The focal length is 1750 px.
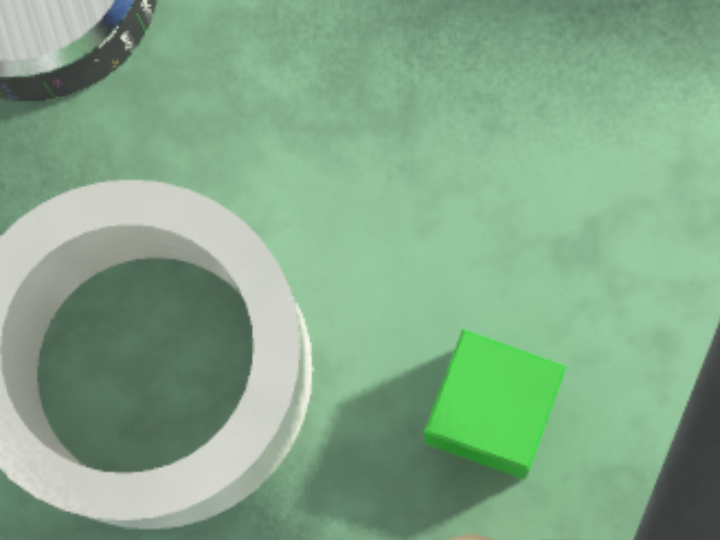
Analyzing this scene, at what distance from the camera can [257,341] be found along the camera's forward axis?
532 mm

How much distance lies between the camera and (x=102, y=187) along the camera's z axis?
544mm

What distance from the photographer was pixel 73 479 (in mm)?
526

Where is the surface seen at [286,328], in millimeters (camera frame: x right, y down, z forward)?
(-22, 18, 532)

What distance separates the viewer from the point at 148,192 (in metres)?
0.543

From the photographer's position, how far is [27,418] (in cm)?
54.4

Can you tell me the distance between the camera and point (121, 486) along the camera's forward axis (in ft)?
1.722

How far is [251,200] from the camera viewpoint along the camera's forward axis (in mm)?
590

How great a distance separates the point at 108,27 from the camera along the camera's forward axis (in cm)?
57.1
